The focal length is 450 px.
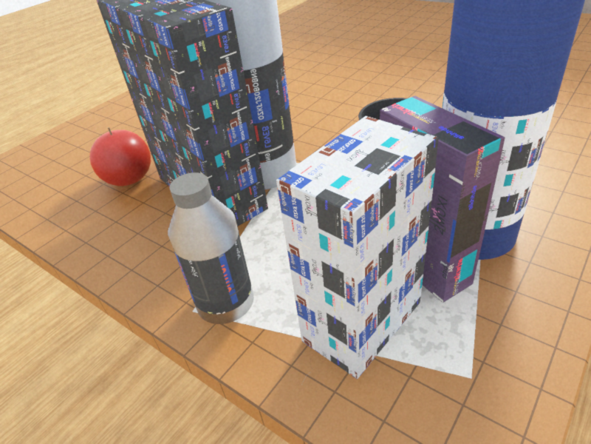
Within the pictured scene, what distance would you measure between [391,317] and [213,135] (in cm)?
24.0

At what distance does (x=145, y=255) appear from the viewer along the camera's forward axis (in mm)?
505

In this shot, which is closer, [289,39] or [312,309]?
[312,309]

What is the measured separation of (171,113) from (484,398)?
1.249 ft

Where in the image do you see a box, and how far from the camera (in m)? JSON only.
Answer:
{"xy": [190, 94], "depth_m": 0.411}

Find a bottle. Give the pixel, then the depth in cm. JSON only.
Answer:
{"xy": [209, 251], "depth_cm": 36.3}

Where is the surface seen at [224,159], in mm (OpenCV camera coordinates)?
(-74, -64, 469)

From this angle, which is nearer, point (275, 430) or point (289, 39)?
point (275, 430)

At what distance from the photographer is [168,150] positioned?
52.9 centimetres

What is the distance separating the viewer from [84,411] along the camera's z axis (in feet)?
3.431

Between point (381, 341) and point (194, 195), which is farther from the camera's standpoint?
point (381, 341)

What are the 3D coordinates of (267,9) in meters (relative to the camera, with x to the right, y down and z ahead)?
(-0.028, -0.212, 0.454)

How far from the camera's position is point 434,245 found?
15.27 inches

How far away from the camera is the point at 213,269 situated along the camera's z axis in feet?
1.234

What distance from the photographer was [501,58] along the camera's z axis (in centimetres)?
32.4

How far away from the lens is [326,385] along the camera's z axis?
36.4 cm

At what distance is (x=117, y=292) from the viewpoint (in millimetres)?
466

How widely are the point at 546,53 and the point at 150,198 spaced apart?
18.13 inches

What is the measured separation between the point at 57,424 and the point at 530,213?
1063 mm
